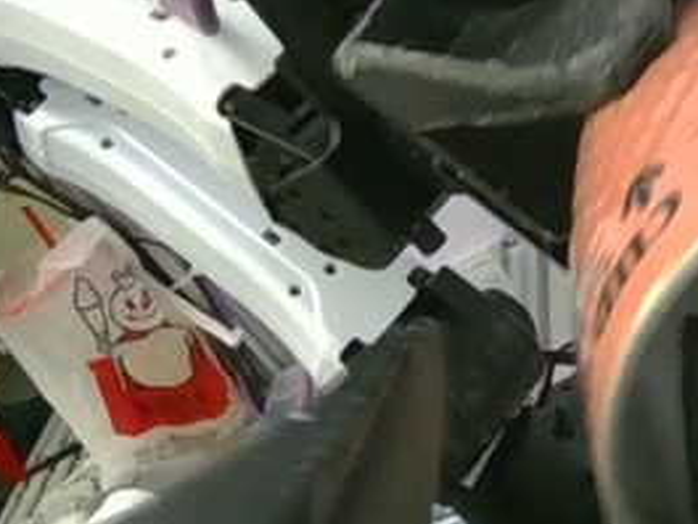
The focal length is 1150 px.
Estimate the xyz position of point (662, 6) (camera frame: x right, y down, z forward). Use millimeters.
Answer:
(43, -35, 153)

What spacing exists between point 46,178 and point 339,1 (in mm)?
337

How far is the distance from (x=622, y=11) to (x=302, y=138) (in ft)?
0.718

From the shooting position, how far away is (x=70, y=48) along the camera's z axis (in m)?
0.466

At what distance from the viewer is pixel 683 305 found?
0.141m

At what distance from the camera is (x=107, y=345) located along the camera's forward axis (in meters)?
0.836

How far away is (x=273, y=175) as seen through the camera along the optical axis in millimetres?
392

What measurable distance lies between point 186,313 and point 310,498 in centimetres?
77.3

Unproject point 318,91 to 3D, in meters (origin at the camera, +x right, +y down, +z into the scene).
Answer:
(-0.008, -0.051, 0.344)

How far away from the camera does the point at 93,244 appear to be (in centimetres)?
81.5

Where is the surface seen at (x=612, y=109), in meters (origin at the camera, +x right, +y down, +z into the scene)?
(0.036, -0.021, 0.153)

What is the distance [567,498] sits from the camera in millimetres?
560

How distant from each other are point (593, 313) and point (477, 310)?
0.392m

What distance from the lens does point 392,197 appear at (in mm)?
361

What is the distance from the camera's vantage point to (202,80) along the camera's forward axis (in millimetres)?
416

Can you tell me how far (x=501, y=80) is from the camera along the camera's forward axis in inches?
6.88

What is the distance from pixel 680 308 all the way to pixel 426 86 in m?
0.071

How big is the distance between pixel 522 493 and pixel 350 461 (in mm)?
469
